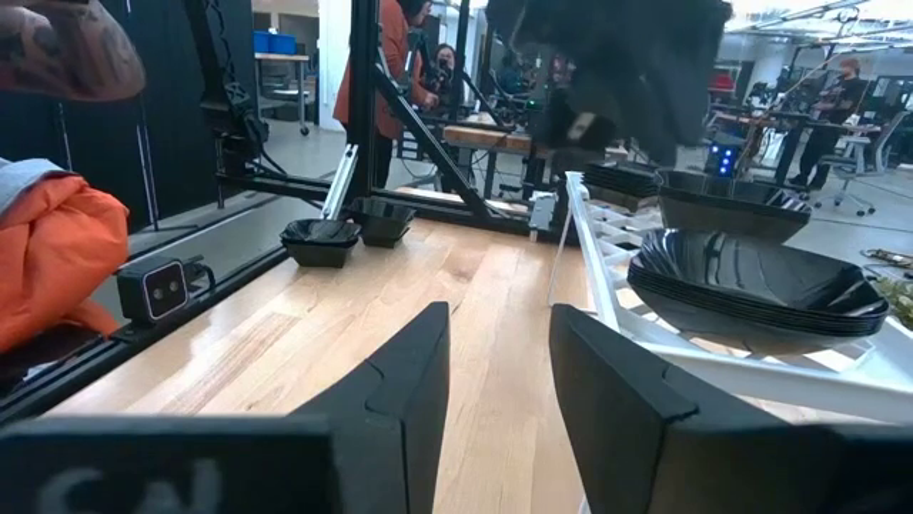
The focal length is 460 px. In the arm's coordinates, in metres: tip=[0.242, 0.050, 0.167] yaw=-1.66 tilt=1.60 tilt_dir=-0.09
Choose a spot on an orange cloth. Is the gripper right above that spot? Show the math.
Orange cloth: at (59, 250)
Spot straight below the gripper: below the image
Error right in the image ≈ -0.337 m
Error up in the image ≈ 0.270 m
Image right, in the arm's axes = (cos(yaw), sin(yaw)) = (cos(-1.66), sin(-1.66)) = (-0.089, -0.996)
Image up, in the arm's axes = (-sin(yaw), cos(yaw)) = (0.996, -0.089)
Move = error right · image right + error up · image up = -0.337 · (-0.089, -0.996) + 0.270 · (0.996, -0.089) = (0.299, 0.312) m
New position = tip + move = (0.242, 0.050) + (0.299, 0.312) = (0.541, 0.362) m
Length of the move = √(0.299² + 0.312²) = 0.432 m
Lined up (within 0.02 m)? 0.432 ≥ 0.02, so no
